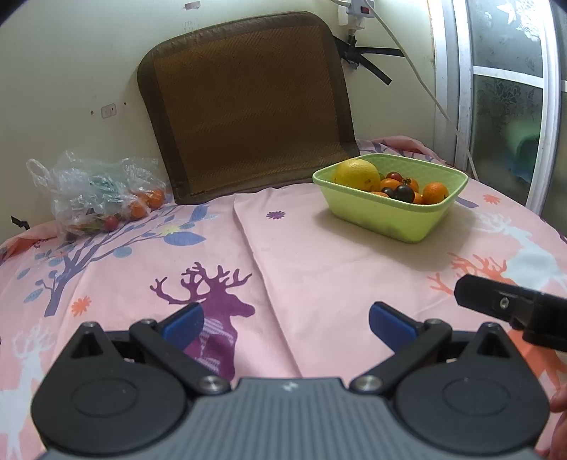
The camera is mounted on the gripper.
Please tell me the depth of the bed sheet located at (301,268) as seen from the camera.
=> 0.251 metres
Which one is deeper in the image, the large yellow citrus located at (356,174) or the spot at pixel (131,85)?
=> the spot at pixel (131,85)
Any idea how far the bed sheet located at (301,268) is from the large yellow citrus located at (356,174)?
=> 0.135 metres
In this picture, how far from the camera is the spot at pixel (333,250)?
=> 0.270 metres
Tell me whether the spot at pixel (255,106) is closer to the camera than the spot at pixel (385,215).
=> no
